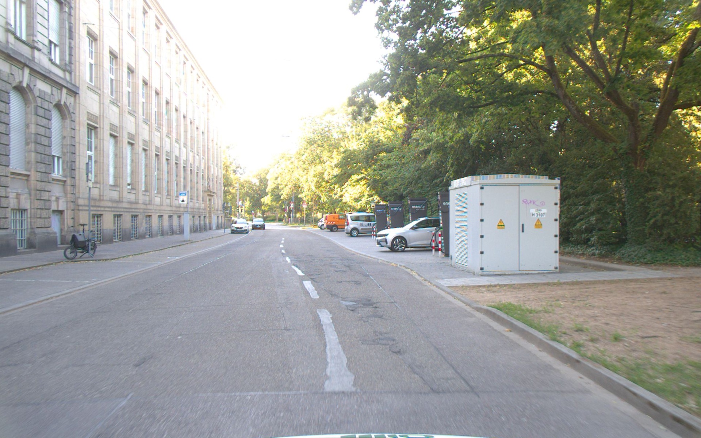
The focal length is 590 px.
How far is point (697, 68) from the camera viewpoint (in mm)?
14054

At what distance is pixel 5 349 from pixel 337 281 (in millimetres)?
7837

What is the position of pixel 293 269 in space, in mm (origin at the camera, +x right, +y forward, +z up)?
(-1786, 16863, -1488)

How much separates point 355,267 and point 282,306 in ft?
26.6

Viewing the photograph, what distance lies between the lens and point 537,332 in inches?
290

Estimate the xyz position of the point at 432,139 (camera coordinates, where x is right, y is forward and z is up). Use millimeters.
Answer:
(3783, 29288, 3569)

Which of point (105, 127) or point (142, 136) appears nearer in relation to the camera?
point (105, 127)

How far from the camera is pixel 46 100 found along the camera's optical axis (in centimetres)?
2353

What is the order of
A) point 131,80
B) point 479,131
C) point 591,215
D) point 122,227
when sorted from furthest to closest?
point 131,80 > point 122,227 > point 479,131 > point 591,215

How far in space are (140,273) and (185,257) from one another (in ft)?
22.3

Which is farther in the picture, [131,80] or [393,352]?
[131,80]

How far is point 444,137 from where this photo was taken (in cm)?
2367

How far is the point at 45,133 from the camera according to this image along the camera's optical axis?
23.4 metres

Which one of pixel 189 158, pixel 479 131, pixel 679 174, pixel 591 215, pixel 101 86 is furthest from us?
pixel 189 158

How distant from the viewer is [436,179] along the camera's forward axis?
38494 mm

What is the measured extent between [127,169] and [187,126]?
62.6ft

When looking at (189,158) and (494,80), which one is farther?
(189,158)

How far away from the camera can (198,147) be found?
195ft

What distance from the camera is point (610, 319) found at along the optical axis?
8156mm

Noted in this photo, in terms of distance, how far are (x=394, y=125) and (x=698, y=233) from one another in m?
30.2

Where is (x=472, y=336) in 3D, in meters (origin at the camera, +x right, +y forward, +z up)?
(1.49, 7.54, -1.48)

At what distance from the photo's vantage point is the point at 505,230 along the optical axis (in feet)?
49.7

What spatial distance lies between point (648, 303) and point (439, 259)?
36.8ft
